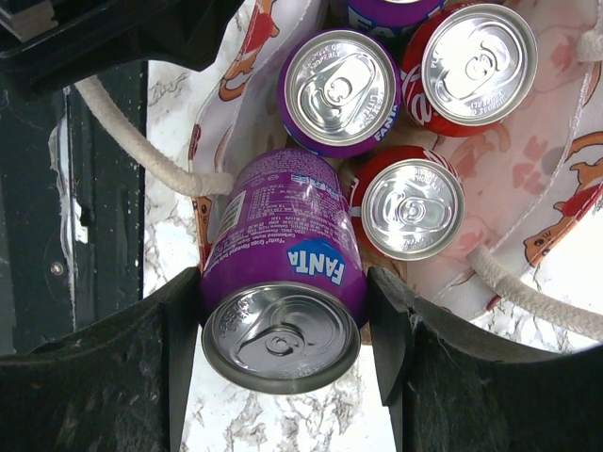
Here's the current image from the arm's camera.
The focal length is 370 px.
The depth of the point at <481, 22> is 16.8 centimeters.
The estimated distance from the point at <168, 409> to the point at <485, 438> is 7.6 centimeters.
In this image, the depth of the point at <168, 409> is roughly 9.8 centimeters.
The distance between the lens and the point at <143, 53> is 12.5 centimeters.
